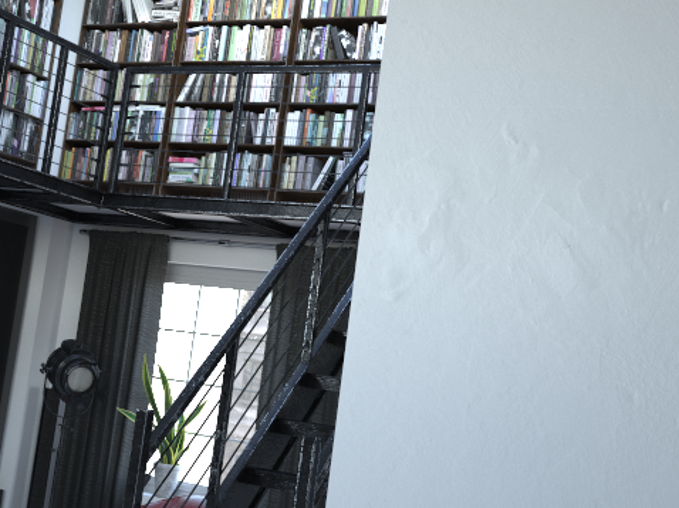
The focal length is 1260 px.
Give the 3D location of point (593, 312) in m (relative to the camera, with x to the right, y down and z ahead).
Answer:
(0.54, 0.13, 2.76)

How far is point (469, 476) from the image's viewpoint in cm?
282

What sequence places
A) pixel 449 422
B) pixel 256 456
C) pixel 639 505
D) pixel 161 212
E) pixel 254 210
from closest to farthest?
pixel 639 505
pixel 449 422
pixel 256 456
pixel 254 210
pixel 161 212

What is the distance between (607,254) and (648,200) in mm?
143

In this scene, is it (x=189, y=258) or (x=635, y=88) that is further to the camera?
(x=189, y=258)

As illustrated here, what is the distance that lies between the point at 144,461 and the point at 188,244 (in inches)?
199

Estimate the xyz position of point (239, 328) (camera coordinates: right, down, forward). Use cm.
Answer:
(-33, 25, 418)

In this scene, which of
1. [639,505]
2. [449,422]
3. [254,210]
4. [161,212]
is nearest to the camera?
[639,505]

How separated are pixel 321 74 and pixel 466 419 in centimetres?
555

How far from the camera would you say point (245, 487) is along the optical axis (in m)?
4.32

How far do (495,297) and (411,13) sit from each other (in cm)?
73

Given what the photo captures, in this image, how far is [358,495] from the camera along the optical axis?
2924 mm

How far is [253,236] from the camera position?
334 inches

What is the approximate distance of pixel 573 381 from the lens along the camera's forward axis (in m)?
2.75

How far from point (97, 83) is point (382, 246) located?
6.35 metres

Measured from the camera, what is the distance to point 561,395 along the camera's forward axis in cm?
276

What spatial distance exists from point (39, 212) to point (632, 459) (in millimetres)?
6646

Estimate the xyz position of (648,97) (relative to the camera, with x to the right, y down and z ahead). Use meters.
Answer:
(0.67, -0.34, 2.78)

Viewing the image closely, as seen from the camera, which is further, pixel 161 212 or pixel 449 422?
pixel 161 212

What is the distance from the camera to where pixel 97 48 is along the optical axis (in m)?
8.98

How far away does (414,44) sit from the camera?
3.04 m

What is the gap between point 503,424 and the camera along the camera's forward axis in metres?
2.80

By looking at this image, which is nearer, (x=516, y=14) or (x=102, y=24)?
(x=516, y=14)
